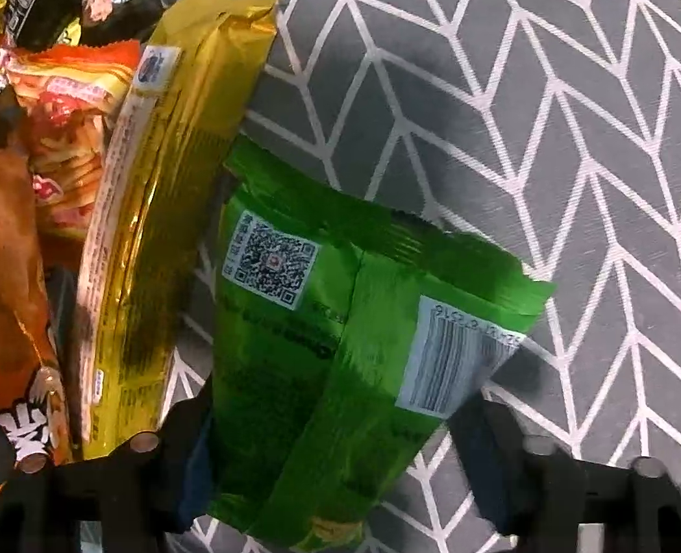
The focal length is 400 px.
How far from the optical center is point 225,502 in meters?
0.09

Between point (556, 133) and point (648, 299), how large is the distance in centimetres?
5.8

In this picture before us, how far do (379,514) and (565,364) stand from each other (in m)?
0.08

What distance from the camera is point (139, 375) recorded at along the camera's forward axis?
12.7cm

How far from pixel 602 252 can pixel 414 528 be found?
0.11 meters

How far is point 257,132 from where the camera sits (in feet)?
0.41

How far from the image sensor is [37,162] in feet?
0.36

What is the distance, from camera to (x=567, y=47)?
9.6 centimetres

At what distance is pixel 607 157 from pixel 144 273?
0.484 feet

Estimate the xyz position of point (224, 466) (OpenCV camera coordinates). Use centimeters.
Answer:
(-2.8, 4.6, 8.6)

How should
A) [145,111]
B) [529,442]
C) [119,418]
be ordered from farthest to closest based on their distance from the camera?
[119,418] → [145,111] → [529,442]

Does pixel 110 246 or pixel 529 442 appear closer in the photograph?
pixel 529 442

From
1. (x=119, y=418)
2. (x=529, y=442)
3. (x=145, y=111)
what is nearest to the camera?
(x=529, y=442)

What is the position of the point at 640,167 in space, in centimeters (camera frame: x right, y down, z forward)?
(9.2, -3.3, 9.4)

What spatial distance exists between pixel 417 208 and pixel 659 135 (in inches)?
3.36

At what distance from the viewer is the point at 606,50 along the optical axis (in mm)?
92

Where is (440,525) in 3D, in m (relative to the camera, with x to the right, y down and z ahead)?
(0.034, 0.086, 0.116)

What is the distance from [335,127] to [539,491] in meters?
0.11

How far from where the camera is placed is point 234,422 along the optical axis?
0.270 feet

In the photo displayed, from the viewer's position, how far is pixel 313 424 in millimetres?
79

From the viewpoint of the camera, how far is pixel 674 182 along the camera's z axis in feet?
0.30

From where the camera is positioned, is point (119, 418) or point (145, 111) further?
point (119, 418)
